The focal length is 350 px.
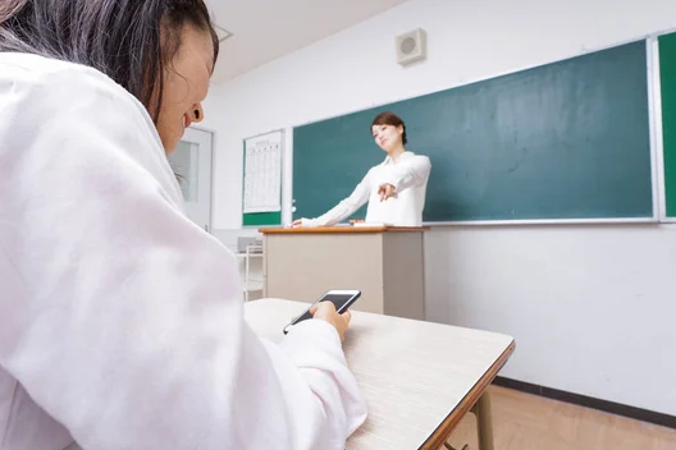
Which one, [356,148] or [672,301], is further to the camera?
[356,148]

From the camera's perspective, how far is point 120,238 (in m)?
0.25

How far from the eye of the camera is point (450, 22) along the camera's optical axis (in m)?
2.18

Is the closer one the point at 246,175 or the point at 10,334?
the point at 10,334

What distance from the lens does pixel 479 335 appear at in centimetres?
75

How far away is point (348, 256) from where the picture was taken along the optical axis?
1.63 metres

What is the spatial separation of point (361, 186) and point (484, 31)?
1.18 metres

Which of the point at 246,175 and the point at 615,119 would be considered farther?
the point at 246,175

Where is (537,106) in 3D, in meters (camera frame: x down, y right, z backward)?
(-0.64, 1.07, -1.84)

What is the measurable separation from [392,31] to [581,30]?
1.18 meters

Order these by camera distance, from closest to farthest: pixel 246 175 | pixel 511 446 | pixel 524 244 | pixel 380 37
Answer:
pixel 511 446 → pixel 524 244 → pixel 380 37 → pixel 246 175

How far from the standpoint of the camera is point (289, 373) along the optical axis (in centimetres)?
32

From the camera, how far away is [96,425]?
0.24m

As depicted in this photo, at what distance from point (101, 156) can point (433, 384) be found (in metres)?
0.50

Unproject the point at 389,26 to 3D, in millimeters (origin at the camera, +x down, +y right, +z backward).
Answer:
(-1443, 376, -2460)

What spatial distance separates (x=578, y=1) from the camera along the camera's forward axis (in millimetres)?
1762

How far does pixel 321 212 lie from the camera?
277 centimetres

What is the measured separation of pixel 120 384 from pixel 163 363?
30mm

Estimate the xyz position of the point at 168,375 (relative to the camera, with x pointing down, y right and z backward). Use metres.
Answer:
(0.10, -0.11, -0.24)

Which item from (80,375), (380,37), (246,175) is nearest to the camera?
(80,375)

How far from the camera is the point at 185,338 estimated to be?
24cm

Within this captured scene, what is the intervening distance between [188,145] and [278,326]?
3.34 meters

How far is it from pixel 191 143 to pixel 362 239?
2.78 metres
